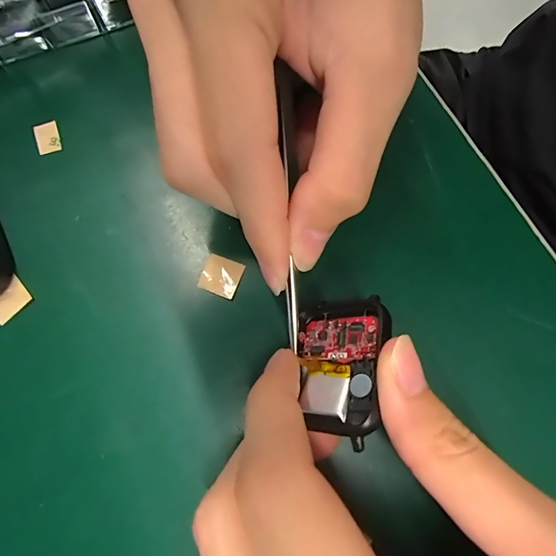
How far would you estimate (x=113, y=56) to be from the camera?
184 millimetres

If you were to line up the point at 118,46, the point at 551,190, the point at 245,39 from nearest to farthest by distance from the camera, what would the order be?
the point at 245,39, the point at 118,46, the point at 551,190

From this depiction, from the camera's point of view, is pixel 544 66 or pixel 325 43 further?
pixel 544 66

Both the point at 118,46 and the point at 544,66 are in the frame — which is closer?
the point at 118,46

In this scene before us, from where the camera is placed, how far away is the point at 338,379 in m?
0.116

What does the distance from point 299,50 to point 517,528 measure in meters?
0.135

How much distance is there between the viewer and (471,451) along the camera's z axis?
91 mm

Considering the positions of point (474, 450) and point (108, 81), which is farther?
point (108, 81)

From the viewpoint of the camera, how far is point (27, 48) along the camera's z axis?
0.549 ft

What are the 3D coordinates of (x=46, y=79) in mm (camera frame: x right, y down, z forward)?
(-117, -100, 180)

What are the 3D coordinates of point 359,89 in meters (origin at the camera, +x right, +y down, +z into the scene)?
(0.023, -0.054, 0.102)

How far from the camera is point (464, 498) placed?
0.286ft

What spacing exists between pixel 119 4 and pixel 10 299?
14.2 centimetres

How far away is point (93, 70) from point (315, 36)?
14.0cm

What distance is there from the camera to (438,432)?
93 millimetres

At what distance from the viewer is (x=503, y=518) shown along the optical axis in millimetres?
84

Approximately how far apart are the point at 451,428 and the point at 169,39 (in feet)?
0.433

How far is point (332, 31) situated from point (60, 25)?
0.138 meters

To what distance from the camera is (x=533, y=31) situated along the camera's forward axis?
32.1 cm

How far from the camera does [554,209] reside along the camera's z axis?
0.283 metres

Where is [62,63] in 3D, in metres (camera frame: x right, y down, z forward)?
(-0.107, -0.106, 0.177)

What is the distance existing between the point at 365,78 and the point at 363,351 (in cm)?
8.2

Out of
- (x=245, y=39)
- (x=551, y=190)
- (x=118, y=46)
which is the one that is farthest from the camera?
(x=551, y=190)
